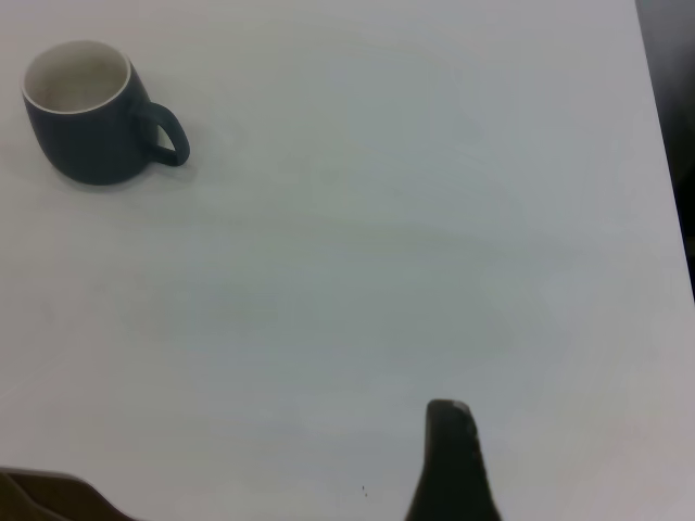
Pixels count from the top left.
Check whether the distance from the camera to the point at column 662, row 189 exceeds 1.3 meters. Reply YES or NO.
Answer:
NO.
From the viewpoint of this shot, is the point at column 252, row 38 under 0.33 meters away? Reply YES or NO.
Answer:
NO.
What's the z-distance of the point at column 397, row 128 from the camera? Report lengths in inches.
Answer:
23.4 inches.
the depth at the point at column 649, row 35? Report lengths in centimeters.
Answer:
88.1 centimeters.
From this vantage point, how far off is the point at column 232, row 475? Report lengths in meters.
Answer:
0.449 meters.
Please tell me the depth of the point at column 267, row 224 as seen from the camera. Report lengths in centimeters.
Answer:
54.4 centimeters.
